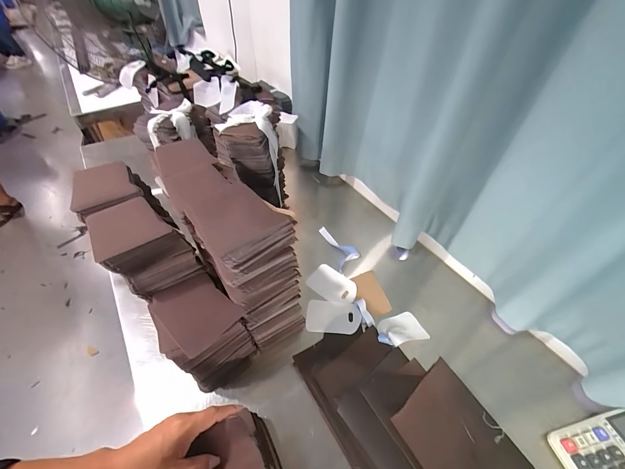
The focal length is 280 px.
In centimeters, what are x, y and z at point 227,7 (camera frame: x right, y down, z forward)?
(-28.6, -77.1, 93.4)

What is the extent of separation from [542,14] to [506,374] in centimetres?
72.6

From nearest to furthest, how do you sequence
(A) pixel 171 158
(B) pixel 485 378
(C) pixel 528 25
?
(C) pixel 528 25
(A) pixel 171 158
(B) pixel 485 378

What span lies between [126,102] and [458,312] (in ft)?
5.325

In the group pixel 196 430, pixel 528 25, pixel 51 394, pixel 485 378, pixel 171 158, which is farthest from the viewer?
pixel 51 394

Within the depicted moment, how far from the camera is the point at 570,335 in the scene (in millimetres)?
540

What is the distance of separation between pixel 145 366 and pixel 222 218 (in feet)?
1.242

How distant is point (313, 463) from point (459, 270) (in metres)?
0.529

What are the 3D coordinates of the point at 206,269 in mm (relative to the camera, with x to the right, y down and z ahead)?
(-180, 59, 475)

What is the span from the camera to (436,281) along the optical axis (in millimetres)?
731

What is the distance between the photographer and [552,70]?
0.425 metres

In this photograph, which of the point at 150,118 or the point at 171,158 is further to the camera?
the point at 150,118

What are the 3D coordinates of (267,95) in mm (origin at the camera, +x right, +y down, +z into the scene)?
(-118, -372, 736)

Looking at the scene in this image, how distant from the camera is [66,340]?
1.397 meters

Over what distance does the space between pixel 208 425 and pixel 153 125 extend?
1.846 ft

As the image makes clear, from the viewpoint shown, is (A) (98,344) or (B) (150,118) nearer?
(B) (150,118)

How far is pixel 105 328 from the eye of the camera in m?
1.407

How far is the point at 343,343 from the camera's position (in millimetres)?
550

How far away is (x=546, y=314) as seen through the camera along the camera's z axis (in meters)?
0.523

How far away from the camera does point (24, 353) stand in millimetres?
1376

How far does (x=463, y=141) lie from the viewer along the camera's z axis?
1.779ft

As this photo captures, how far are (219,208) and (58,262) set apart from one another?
1.905 meters

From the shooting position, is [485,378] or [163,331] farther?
[485,378]
